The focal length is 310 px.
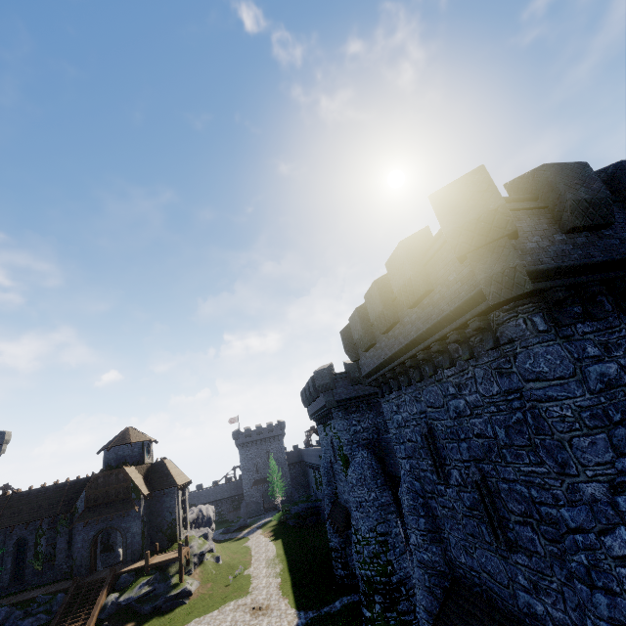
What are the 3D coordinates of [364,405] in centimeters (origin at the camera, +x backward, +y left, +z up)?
(-2566, -421, -758)

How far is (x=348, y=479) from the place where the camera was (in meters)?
23.6

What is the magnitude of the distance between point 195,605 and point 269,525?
26.1 meters

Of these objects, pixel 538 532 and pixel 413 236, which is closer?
pixel 538 532

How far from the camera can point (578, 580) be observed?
6.41 metres

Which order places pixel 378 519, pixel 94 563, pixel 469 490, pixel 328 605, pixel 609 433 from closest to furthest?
pixel 609 433, pixel 469 490, pixel 378 519, pixel 328 605, pixel 94 563

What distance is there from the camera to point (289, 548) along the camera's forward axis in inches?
1532

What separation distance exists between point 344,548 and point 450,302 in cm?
2849

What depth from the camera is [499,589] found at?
9008 mm

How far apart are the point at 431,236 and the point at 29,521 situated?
48.4 m

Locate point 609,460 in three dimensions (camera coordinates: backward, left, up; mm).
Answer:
(-6023, -5713, -2833)

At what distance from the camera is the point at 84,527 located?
32.2 meters

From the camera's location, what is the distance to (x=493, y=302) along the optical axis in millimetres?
7121

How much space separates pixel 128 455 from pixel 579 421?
1768 inches

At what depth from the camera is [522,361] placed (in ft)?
23.5

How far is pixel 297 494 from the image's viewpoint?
69625 millimetres

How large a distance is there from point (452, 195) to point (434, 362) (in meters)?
5.46

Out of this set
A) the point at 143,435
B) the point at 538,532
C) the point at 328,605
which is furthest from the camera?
the point at 143,435

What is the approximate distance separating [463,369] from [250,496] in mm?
69576

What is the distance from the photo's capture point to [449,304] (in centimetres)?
865

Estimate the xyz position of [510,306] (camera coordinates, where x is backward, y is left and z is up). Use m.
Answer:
(-7.39, -4.65, 0.15)

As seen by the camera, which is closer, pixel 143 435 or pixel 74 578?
pixel 74 578

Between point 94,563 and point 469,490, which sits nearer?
point 469,490
